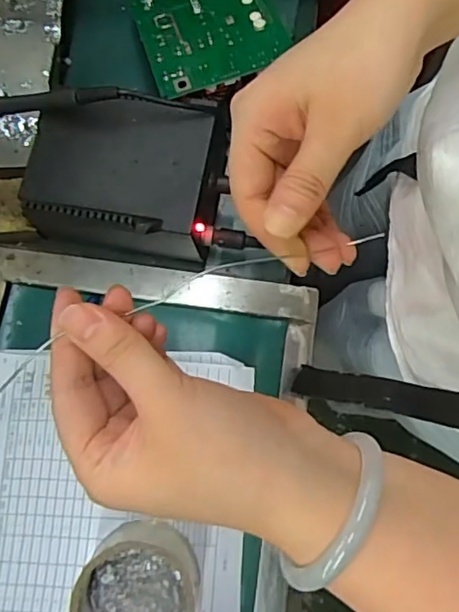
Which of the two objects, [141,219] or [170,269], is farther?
[170,269]

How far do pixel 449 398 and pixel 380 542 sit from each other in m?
0.187

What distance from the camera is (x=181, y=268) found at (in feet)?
1.682

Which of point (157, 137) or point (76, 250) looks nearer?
point (157, 137)

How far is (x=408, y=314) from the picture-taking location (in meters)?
0.420

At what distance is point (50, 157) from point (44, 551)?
307mm

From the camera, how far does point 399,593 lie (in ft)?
0.755

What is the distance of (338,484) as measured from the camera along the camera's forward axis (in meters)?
0.237

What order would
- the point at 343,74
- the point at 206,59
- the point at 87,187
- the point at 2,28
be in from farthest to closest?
the point at 2,28, the point at 206,59, the point at 87,187, the point at 343,74

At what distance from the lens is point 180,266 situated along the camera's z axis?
1.679ft

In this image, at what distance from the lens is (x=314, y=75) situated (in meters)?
0.237

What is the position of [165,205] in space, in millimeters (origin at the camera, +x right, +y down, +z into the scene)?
(-49, -77, 437)

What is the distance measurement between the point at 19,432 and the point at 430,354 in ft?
1.053

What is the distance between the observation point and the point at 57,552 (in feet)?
1.595

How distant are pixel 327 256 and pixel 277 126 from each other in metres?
0.064

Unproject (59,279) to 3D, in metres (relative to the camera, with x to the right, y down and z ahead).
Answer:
(-0.149, -0.025, 0.515)

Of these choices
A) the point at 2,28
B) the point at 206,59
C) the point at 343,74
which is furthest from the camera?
the point at 2,28

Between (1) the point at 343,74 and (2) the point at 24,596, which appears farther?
(2) the point at 24,596

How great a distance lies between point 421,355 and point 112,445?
0.250m

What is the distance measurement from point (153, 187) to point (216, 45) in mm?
154

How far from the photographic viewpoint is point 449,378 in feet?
1.300

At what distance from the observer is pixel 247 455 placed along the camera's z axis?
8.87 inches

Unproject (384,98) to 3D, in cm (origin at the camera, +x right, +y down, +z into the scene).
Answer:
(6.8, -9.1, 24.2)
